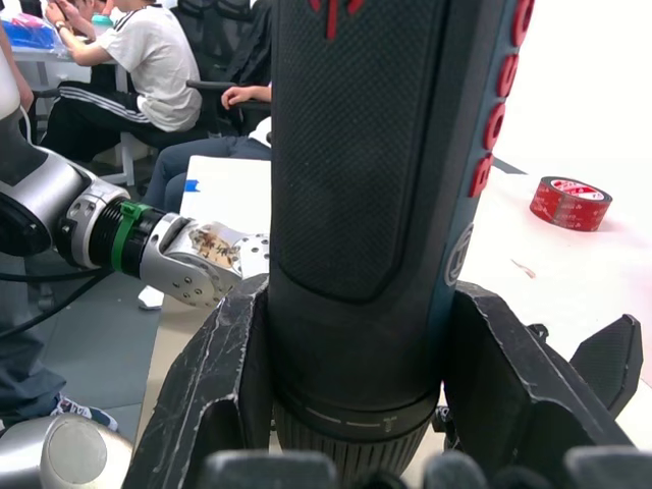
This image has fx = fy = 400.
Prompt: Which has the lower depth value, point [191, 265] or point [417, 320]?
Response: Point [417, 320].

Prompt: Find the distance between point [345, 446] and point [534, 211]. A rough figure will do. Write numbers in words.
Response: Sixty-five centimetres.

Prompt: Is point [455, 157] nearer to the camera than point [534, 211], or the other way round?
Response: Point [455, 157].

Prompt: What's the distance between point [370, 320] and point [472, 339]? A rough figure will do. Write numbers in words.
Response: Two centimetres.

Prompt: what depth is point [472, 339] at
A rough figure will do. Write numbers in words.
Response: Seven centimetres.

